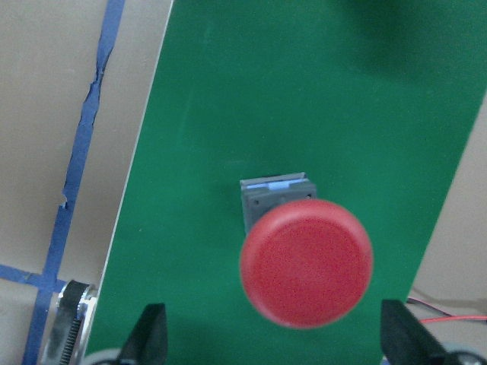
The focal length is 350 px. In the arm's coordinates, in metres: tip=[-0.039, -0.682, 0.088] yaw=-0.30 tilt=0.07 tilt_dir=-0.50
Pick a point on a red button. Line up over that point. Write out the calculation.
Red button: at (307, 256)
Going straight down, the gripper lands at: (266, 294)
Offset right in the image ≈ 0.009 m
Offset up in the image ≈ 0.036 m
Image right, in the arm's axes = (cos(yaw), sin(yaw)) = (cos(-0.30), sin(-0.30)) = (0.955, -0.296)
Image up, in the arm's axes = (-sin(yaw), cos(yaw)) = (0.296, 0.955)
Move = offset right × image right + offset up × image up = 0.009 × (0.955, -0.296) + 0.036 × (0.296, 0.955) = (0.019, 0.032) m
New position = tip + move = (-0.039, -0.682) + (0.019, 0.032) = (-0.020, -0.650) m
Length of the move = √(0.019² + 0.032²) = 0.037 m
Lined up before moving (within 0.02 m)? 0.037 ≥ 0.02, so no
